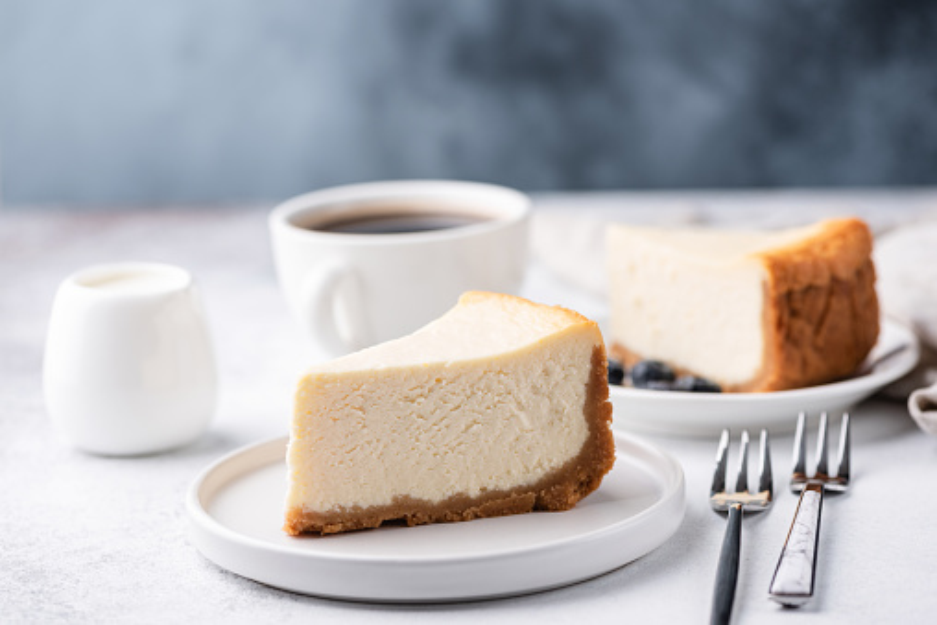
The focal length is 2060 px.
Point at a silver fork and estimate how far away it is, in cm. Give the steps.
Position in the image: (808, 515)
Endpoints: (788, 605), (825, 413)
Apparent size = √((825 - 788)² + (605 - 413)²) = 196 px
Actual size ≈ 6.2 cm
Depth = focal length · actual size / apparent size = 2060 · 6.2 / 196 = 65.2 cm
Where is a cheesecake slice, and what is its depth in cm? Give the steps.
Position in the image: (454, 423)
Endpoints: (288, 471), (605, 375)
Apparent size = √((605 - 288)² + (471 - 375)²) = 331 px
Actual size ≈ 11.2 cm
Depth = focal length · actual size / apparent size = 2060 · 11.2 / 331 = 69.7 cm
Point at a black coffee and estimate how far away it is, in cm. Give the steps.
Position in the image: (397, 222)
Endpoints: (307, 227), (484, 218)
Apparent size = √((484 - 307)² + (227 - 218)²) = 177 px
Actual size ≈ 8.1 cm
Depth = focal length · actual size / apparent size = 2060 · 8.1 / 177 = 94.3 cm
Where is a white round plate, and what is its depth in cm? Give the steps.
Position in the image: (434, 548)
Endpoints: (190, 537), (677, 526)
Apparent size = √((677 - 190)² + (537 - 526)²) = 487 px
Actual size ≈ 15.6 cm
Depth = focal length · actual size / apparent size = 2060 · 15.6 / 487 = 66.0 cm
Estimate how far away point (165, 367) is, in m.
0.767
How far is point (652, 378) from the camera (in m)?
0.813
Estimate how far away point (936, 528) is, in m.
0.698
